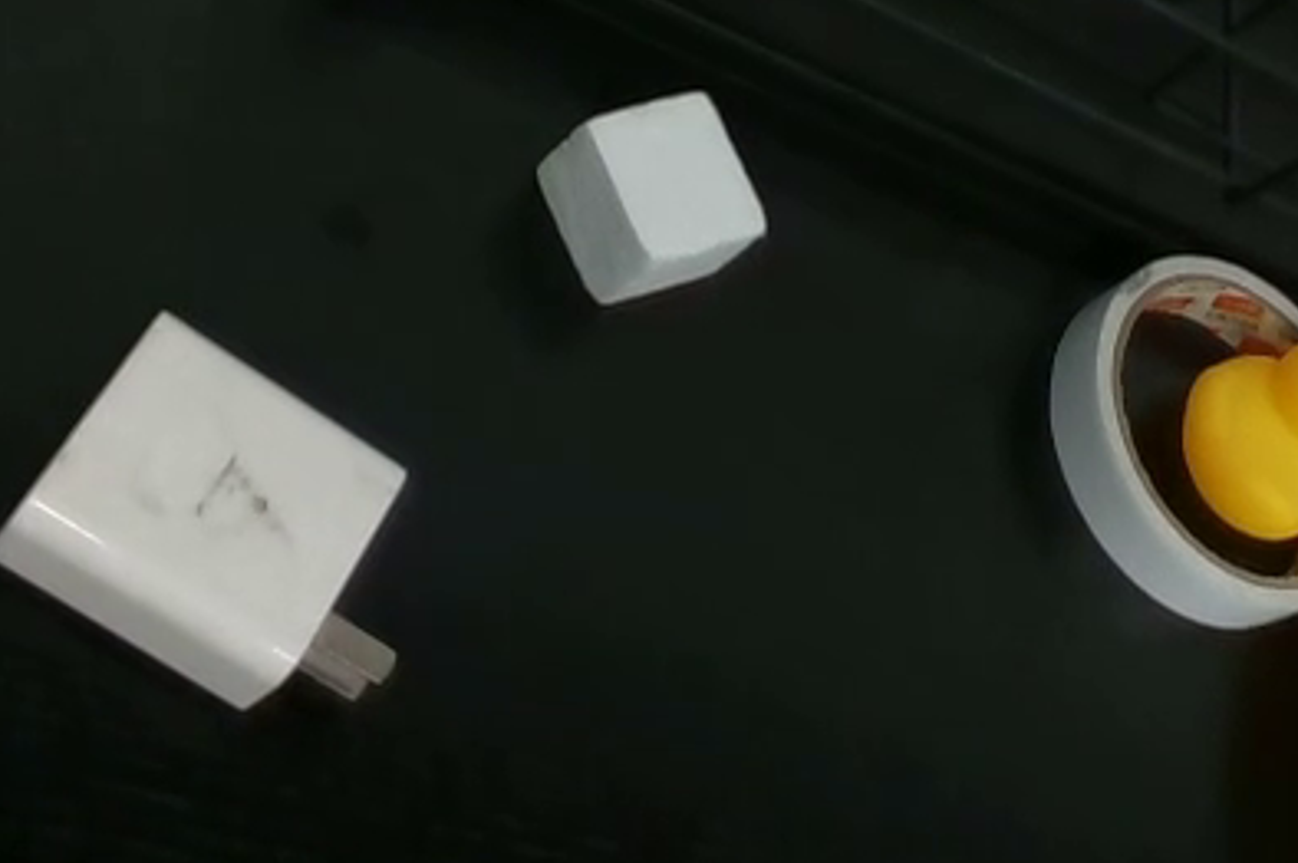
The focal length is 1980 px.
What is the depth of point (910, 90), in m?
0.50
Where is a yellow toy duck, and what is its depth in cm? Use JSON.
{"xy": [1276, 426], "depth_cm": 48.7}
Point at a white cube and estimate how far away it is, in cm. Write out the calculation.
Pixel: (647, 189)
Opposite edges: (566, 237), (736, 158)
Size in pixels = √((736 - 566)² + (237 - 158)²) = 187 px
Actual size ≈ 4.1 cm
Distance from the camera = focal length · actual size / size in pixels = 1980 · 4.1 / 187 = 43.4 cm
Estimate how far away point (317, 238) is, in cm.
41.1
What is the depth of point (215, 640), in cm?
34.2
